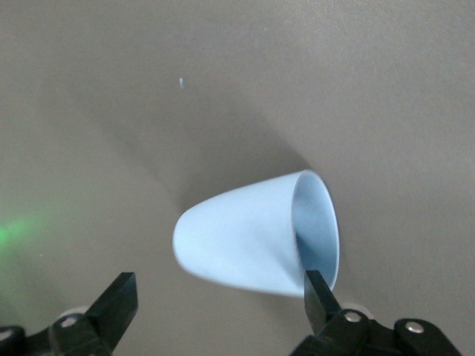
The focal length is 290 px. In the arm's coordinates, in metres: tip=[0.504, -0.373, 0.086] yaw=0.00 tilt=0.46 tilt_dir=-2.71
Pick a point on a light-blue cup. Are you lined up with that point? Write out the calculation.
Light-blue cup: pixel (248, 238)
Going straight down, the gripper lands at: (236, 271)
Gap right in the image ≈ 0.008 m
Gap up in the image ≈ 0.025 m
Image right, in the arm's axes = (cos(yaw), sin(yaw)) = (cos(0.00), sin(0.00)) = (1.000, 0.000)
Image up, in the arm's axes = (-sin(yaw), cos(yaw)) = (0.000, 1.000)
Move = gap right * image right + gap up * image up = 0.008 * (1.000, 0.000) + 0.025 * (0.000, 1.000) = (0.008, 0.025) m
New position = tip + move = (0.504, -0.373) + (0.008, 0.025) = (0.512, -0.348) m
Length of the move = sqrt(0.008^2 + 0.025^2) = 0.026 m
Lined up (within 0.02 m)? 0.026 >= 0.02, so no
